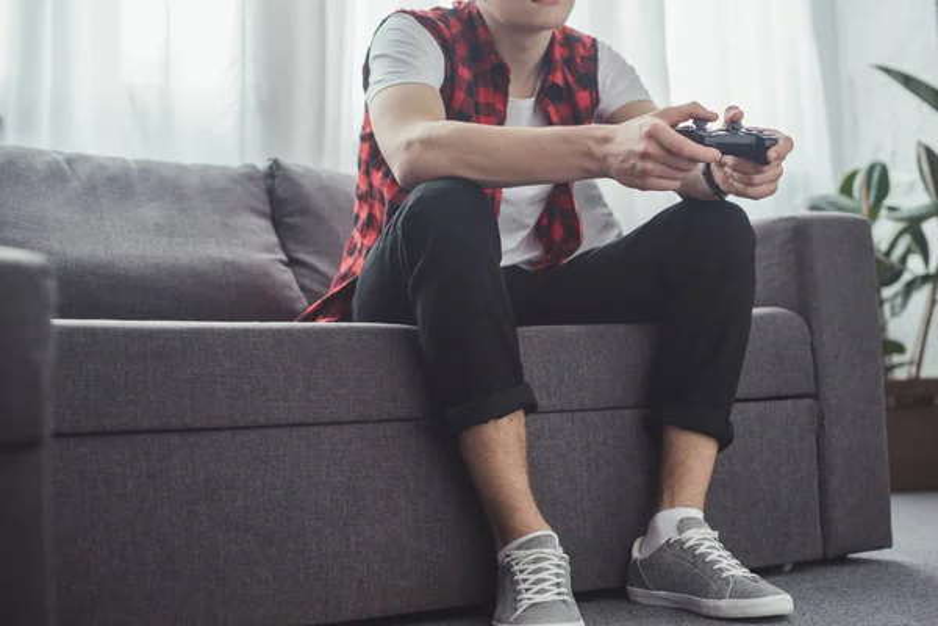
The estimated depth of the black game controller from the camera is 2.50 m.
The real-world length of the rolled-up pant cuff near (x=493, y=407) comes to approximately 0.13 m.
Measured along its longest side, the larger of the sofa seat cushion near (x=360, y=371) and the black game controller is the sofa seat cushion.
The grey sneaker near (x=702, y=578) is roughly 0.12 m across.
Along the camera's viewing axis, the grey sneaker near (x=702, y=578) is 2.43 m out.
